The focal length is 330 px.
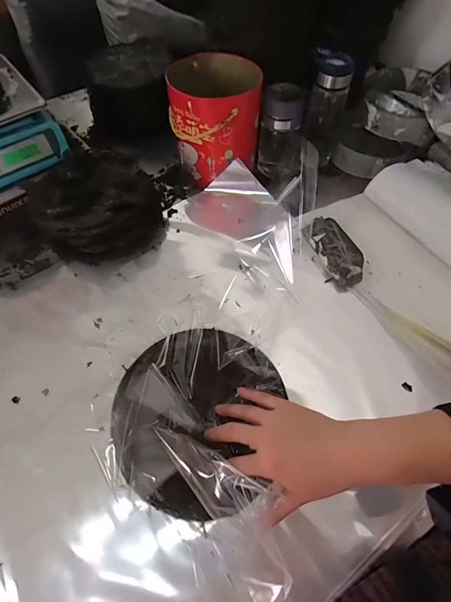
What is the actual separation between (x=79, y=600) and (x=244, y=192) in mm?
665

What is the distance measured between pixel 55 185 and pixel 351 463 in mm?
560

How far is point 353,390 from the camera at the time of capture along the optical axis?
47.1cm

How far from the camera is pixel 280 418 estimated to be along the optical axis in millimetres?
336

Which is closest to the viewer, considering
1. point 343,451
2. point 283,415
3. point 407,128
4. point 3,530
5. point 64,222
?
point 343,451

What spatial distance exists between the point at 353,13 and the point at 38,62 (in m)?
1.259

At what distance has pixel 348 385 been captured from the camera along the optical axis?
47.5cm

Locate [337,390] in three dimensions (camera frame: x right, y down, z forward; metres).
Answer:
(0.162, 0.130, 0.473)

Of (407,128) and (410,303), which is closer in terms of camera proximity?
(410,303)

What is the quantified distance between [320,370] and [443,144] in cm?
56.7

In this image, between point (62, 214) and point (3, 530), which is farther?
point (62, 214)

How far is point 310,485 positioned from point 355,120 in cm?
80.4

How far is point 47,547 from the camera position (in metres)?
0.373

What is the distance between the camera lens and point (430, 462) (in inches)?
10.79

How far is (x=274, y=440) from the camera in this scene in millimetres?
322

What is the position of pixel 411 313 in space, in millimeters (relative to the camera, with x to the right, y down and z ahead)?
(304, 20, 536)

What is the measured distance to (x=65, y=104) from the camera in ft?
2.899

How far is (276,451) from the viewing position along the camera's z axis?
31.5 cm

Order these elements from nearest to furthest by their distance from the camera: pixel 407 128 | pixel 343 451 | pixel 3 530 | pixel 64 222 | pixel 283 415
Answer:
pixel 343 451 → pixel 283 415 → pixel 3 530 → pixel 64 222 → pixel 407 128

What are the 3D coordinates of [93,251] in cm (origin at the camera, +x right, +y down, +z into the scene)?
(-22.7, -8.6, 56.2)

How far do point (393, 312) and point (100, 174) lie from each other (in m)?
0.533

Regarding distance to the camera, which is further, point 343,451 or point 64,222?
point 64,222

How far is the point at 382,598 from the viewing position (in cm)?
32.4
